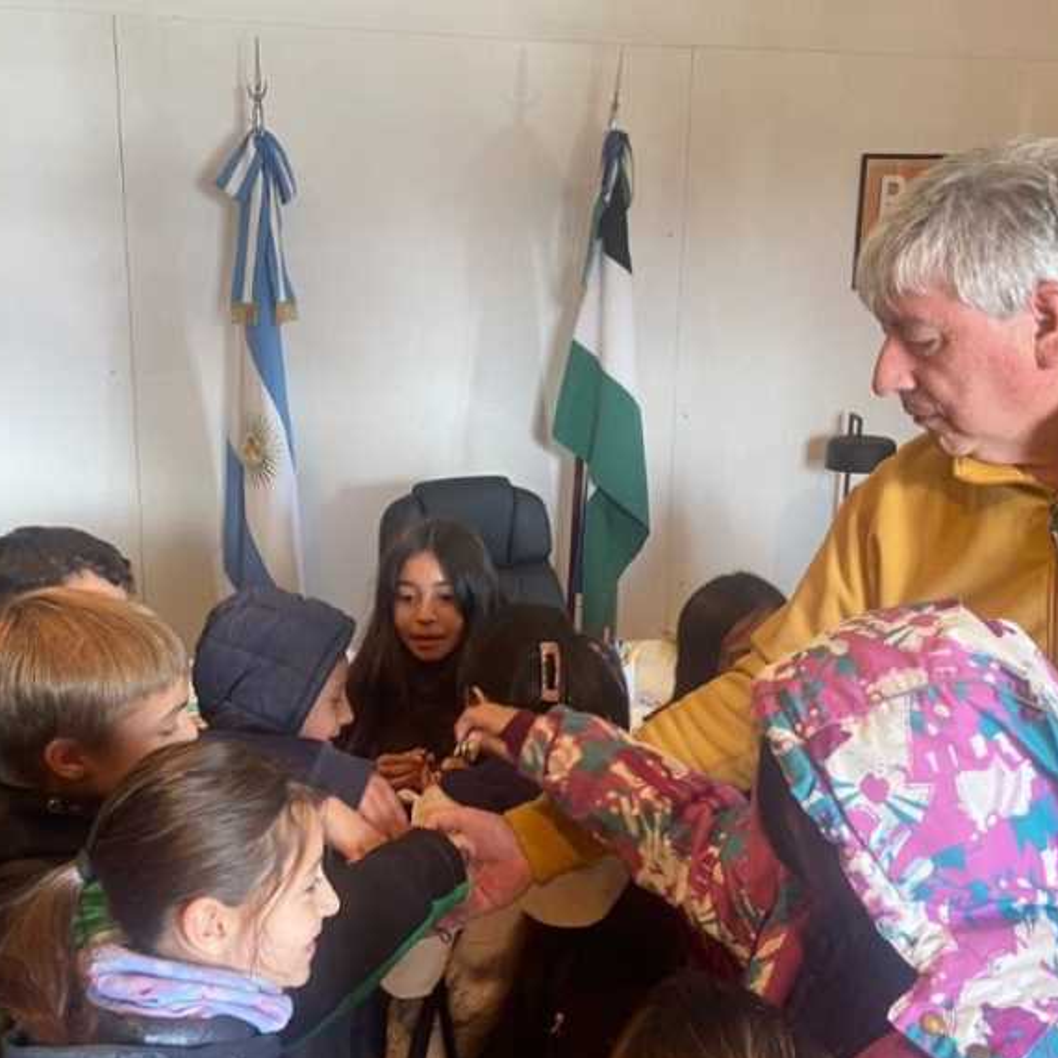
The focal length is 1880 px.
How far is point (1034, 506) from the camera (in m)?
1.62
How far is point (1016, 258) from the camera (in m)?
1.53
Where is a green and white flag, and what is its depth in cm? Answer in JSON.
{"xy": [606, 401], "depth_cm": 368.8}
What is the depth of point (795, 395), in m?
3.95
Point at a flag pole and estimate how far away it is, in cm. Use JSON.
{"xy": [580, 462], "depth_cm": 381.8}
